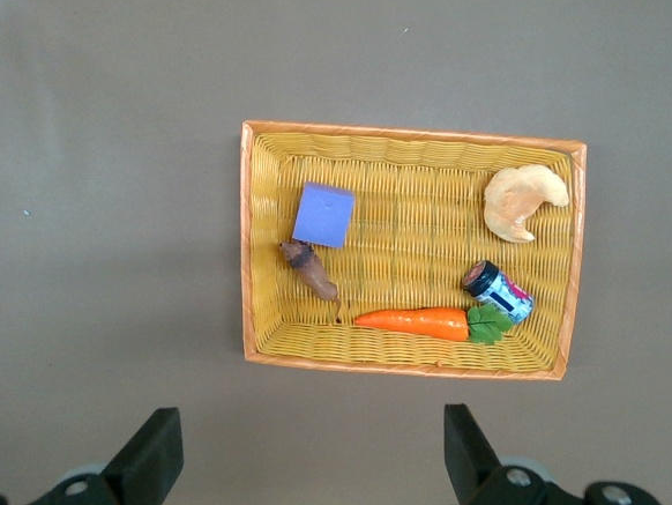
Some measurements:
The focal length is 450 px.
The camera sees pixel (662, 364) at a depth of 59.0 cm.
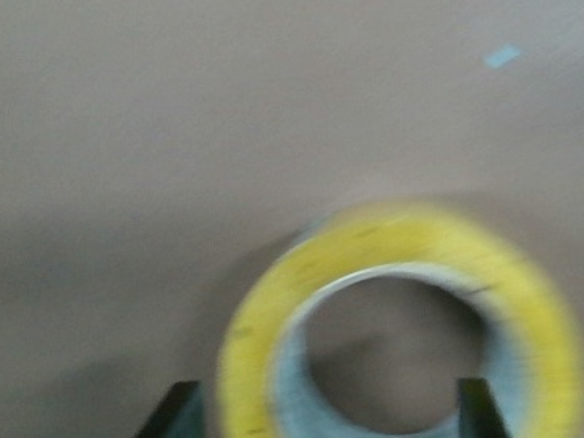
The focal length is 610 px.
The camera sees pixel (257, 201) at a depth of 23.1 cm.
